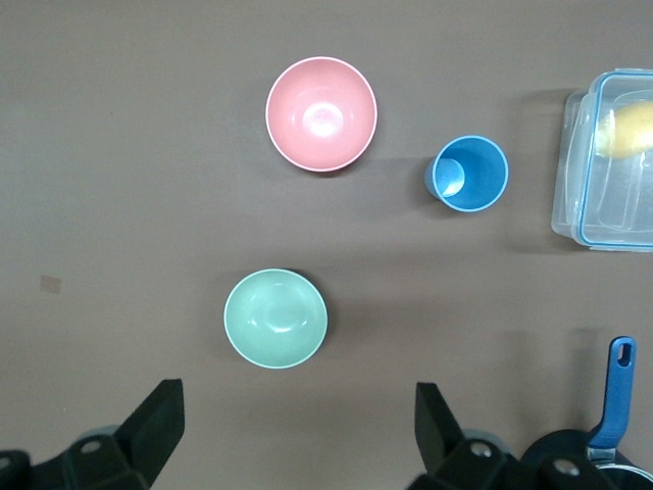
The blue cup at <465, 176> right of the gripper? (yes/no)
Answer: yes
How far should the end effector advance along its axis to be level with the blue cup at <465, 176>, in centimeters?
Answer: 38.0 cm
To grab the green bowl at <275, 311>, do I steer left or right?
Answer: left
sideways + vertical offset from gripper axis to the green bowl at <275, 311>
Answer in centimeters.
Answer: left 6.1 cm and down 7.9 cm
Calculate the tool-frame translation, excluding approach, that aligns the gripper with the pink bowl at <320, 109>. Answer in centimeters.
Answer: right 0.4 cm and up 19.7 cm
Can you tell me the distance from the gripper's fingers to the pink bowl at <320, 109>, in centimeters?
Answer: 42.9 cm
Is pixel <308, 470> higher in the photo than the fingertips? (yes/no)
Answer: no
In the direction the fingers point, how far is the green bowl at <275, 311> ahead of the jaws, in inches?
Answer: 15.5 in
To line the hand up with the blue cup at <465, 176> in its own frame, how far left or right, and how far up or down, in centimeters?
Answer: right 19.8 cm and up 11.1 cm
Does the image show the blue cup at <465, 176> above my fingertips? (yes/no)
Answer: yes
